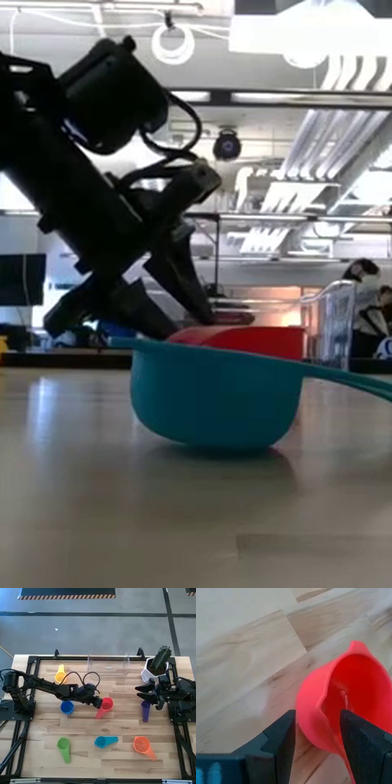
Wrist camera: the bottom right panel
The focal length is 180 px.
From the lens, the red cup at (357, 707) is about 16.3 centimeters away.
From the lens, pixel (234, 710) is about 12.4 centimeters away.
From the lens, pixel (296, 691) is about 15.2 centimeters away.
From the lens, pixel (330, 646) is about 18.1 centimeters away.
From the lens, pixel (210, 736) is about 11.5 centimeters away.
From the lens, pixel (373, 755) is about 6.5 centimeters away.
